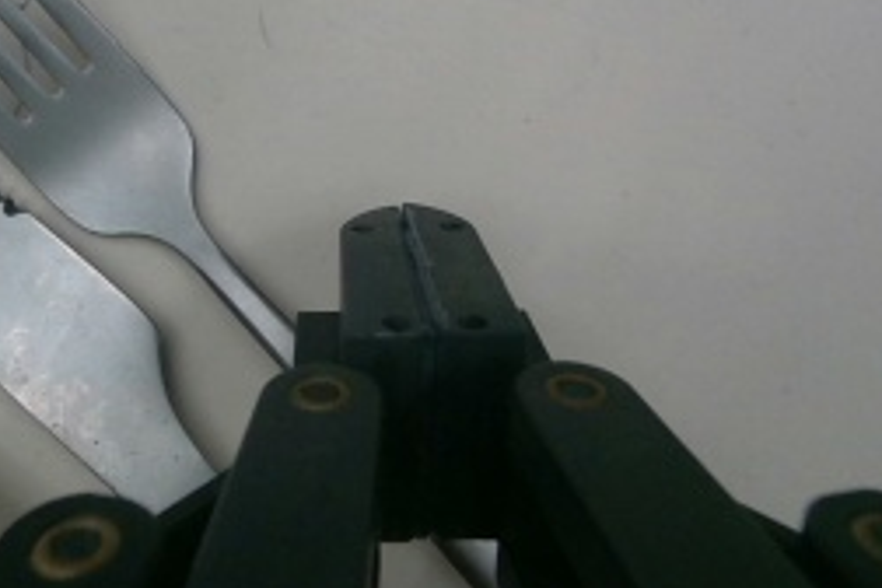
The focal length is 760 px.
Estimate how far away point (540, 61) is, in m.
0.122
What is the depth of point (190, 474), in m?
0.109
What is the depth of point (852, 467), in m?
0.113
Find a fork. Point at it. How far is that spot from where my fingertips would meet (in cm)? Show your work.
Where the fingertips would meet: pixel (403, 268), depth ≈ 11.4 cm
Fork: pixel (89, 131), depth ≈ 11.7 cm
Forward = object depth − fingertip depth = 11.7 − 11.4 = 0.3 cm
Right of the fingertips ≈ -4.8 cm
Down from the fingertips ≈ -2.1 cm
Distance = √(forward² + right² + down²) = √(0.3² + (-4.8)² + (-2.1)²) = 5.2 cm
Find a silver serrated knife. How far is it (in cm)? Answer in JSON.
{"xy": [33, 313], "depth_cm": 11.2}
